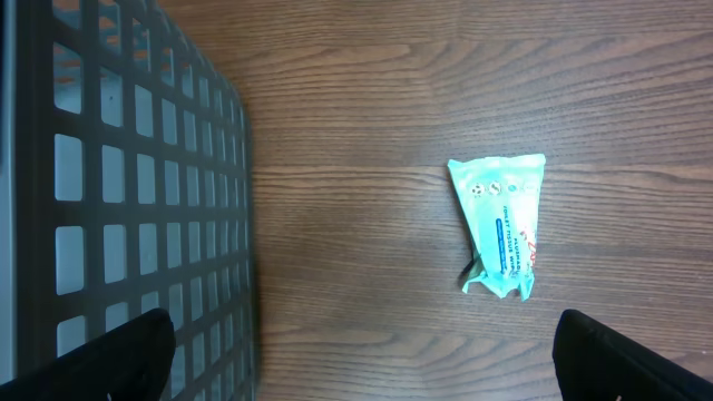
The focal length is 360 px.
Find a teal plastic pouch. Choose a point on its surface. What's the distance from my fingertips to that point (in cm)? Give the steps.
Where the fingertips would meet: at (354, 329), depth ~ 9.5 cm
Teal plastic pouch: at (496, 182), depth ~ 32.6 cm
Forward = object depth - fingertip depth = 32.6 - 9.5 = 23.1 cm
Right of the fingertips ~ 12.6 cm
Down from the fingertips ~ -5.2 cm
Distance = sqrt(forward**2 + right**2 + down**2) = sqrt(23.1**2 + 12.6**2 + (-5.2)**2) = 26.8 cm
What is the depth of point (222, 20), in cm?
39.1
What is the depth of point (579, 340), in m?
0.083
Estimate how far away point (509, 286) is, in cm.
32.1
